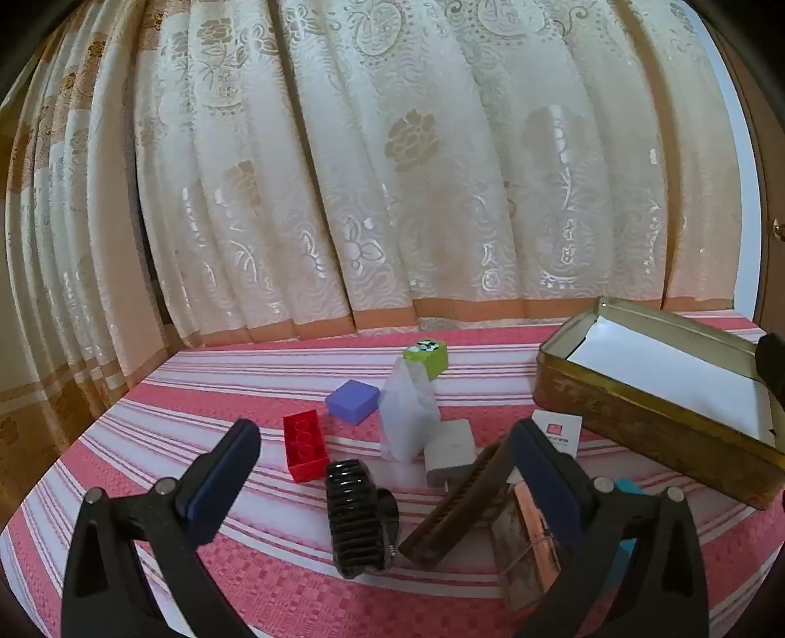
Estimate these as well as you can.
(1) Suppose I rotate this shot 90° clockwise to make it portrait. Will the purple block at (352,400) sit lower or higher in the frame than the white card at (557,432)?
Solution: higher
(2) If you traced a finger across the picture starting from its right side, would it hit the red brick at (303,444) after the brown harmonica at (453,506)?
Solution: yes
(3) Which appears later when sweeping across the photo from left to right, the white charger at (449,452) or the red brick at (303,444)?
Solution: the white charger
